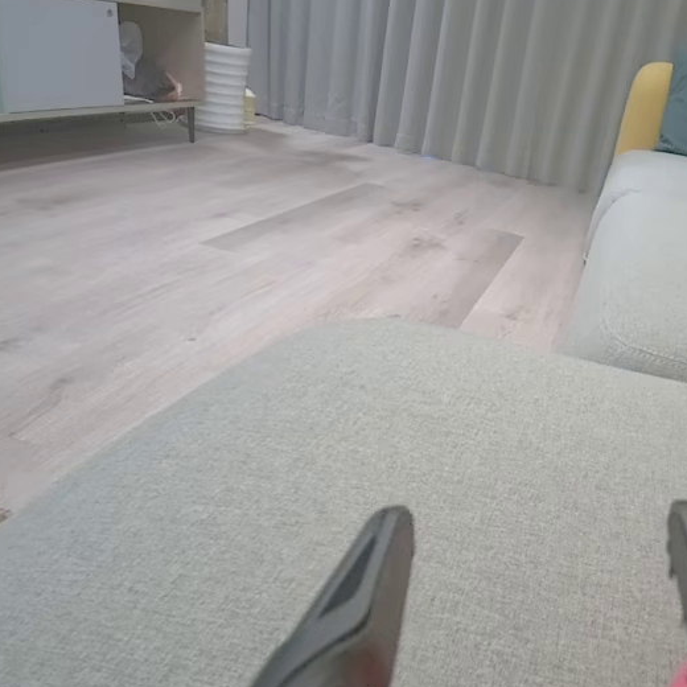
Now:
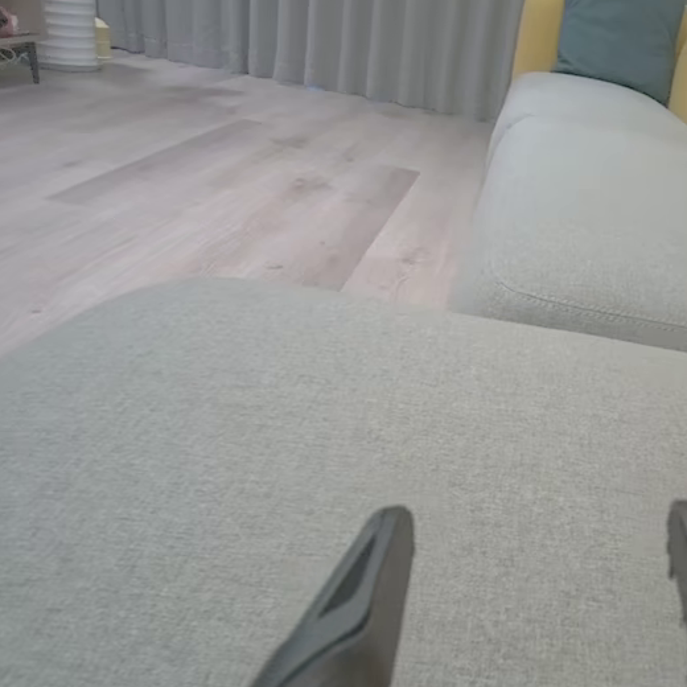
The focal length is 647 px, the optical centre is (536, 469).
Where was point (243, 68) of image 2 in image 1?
[368, 137]
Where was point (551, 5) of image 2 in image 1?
[656, 90]
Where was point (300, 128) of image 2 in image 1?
[417, 193]
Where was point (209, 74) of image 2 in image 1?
[338, 141]
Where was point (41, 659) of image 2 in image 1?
[314, 574]
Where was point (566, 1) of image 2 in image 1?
[671, 87]
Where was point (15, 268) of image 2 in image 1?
[174, 301]
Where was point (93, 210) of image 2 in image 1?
[239, 256]
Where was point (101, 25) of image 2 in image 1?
[249, 95]
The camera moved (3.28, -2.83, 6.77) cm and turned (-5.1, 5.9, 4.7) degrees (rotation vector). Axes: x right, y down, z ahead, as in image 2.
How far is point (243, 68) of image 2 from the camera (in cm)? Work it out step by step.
Match in image 1: (368, 137)
Lens distortion: too large to triangulate
Depth ≈ 321.5 cm
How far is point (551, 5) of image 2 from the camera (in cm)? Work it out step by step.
Match in image 1: (656, 90)
Lens distortion: too large to triangulate
Depth ≈ 236.3 cm
